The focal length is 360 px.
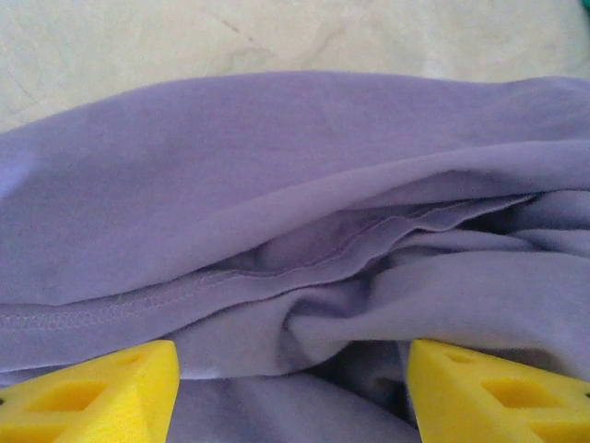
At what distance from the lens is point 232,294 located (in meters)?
0.123

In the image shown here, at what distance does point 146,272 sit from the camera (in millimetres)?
129

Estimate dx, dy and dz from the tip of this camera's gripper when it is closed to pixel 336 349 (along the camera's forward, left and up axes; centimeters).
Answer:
(1.8, -1.4, -0.4)

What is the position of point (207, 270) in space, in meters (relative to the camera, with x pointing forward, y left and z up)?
(0.132, 0.030, -0.017)

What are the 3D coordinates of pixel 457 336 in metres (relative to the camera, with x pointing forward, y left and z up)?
(0.084, -0.039, -0.027)

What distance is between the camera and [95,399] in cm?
6.9

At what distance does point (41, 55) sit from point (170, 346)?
5.60 inches

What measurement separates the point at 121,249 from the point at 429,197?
113 mm

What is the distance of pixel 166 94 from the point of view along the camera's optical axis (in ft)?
0.482

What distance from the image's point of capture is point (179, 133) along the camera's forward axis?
14.6 cm

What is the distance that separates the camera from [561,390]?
65 millimetres

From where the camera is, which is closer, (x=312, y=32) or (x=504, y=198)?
(x=504, y=198)

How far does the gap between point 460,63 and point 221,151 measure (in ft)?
0.663

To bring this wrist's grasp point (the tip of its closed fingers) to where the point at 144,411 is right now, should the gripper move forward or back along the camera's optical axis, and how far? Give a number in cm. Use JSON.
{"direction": "back", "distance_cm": 2.0}

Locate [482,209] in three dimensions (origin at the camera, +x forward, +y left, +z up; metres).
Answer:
(0.118, -0.063, 0.004)

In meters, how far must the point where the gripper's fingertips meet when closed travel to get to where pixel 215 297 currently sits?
0.041

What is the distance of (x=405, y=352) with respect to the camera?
9.6 centimetres

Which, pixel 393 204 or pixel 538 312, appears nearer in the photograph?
pixel 538 312

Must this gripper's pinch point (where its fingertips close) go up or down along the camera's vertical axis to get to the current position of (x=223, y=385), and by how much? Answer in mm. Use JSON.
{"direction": "down", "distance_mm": 20}

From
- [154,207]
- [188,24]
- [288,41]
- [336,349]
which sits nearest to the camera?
[336,349]

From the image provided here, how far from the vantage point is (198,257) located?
0.127 metres

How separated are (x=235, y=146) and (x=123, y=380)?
9.9 centimetres

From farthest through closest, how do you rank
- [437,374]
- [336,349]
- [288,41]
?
[288,41] > [336,349] > [437,374]

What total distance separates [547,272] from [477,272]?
0.050ft

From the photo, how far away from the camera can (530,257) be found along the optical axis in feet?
0.305
